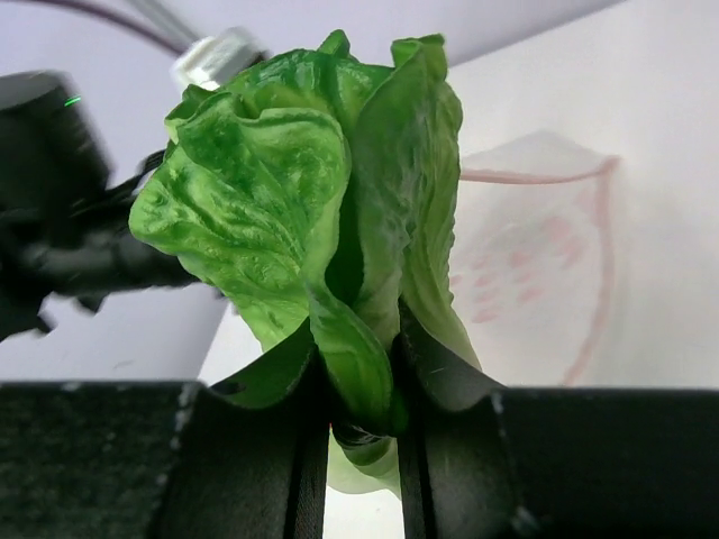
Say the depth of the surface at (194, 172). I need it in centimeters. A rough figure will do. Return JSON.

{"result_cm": 13}

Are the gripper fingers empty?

No, they're holding a leafy green vegetable.

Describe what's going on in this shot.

Two dark gripper fingers at the bottom of the frame are pinching a bunch of leafy greens, which look like lettuce or cabbage. Behind it is a pale surface with a clear plastic bag that has reddish edging and markings. Blurry black equipment, with a small green light on it, is at the left.

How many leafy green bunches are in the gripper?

Just one

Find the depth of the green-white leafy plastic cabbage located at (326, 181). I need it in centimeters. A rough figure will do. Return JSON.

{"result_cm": 11}

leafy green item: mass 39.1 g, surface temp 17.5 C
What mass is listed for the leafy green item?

39.1 g

